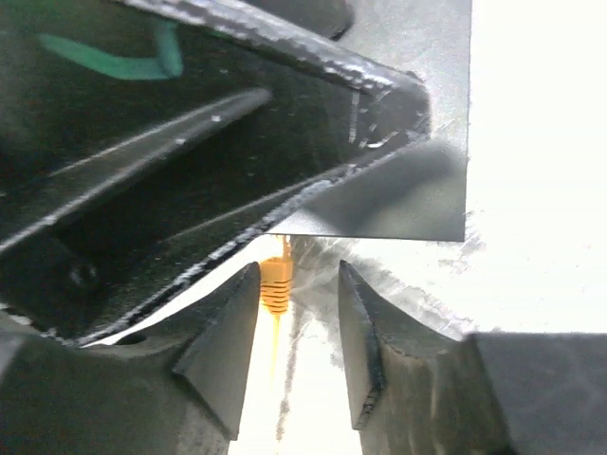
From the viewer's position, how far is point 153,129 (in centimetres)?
5.6

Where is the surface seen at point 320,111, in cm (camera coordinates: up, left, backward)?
(1.9, -0.2, -6.3)

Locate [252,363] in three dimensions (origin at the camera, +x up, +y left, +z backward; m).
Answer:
(-0.064, 0.027, -0.174)

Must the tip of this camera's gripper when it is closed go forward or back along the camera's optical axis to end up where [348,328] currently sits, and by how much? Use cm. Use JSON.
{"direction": "back", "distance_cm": 4.6}

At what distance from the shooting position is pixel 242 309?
112 mm

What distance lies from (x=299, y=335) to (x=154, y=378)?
0.386ft

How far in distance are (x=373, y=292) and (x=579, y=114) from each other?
0.093 m

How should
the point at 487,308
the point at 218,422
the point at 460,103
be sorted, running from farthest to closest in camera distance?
1. the point at 487,308
2. the point at 460,103
3. the point at 218,422

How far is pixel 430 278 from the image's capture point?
0.144 meters

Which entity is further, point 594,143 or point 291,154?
point 594,143

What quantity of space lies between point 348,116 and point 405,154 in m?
0.062

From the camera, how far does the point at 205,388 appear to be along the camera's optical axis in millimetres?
75

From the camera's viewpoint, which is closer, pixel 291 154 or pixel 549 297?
pixel 291 154

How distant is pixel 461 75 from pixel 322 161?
73 millimetres

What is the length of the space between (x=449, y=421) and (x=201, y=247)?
50 millimetres

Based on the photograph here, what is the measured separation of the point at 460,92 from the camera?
0.116 meters

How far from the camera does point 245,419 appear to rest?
6.99 inches

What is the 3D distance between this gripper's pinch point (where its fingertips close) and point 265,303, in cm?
1.9

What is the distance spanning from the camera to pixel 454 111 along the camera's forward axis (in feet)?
0.384

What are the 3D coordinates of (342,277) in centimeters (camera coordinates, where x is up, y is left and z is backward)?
(-1.7, -1.1, -12.5)

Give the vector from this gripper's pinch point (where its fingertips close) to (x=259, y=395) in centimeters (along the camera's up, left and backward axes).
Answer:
(-6.1, 1.9, -2.5)

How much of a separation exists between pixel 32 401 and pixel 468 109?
12.3cm

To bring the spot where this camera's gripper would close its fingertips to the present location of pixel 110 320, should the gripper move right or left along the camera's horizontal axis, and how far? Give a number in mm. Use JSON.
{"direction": "left", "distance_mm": 30}

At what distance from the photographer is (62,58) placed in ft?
0.153

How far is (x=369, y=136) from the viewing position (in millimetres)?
69

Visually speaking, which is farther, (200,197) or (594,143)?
(594,143)

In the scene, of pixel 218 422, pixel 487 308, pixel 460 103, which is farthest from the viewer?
pixel 487 308
